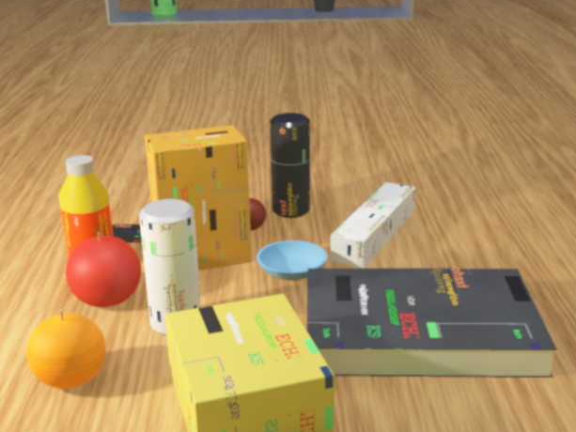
In camera coordinates, the point at x=480, y=102 has a depth of 155.6 cm.
The range from the camera to the box at x=250, y=375 is 64.7 cm.
The camera is separated from the can at x=290, y=164 by 104.5 cm.
The z-distance from the camera to the book at x=427, y=323 is 77.9 cm.
In the real scene, the point at x=284, y=160 and the box at x=250, y=375 are separated by 44.5 cm, point to point.
Measured from the camera, the farther of the point at x=271, y=62 and the point at x=470, y=316 is the point at x=271, y=62.
The point at x=320, y=321 appears at a camera distance of 78.5 cm.
distance from the book at x=427, y=323 to the can at x=290, y=164 is roughly 34.2 cm
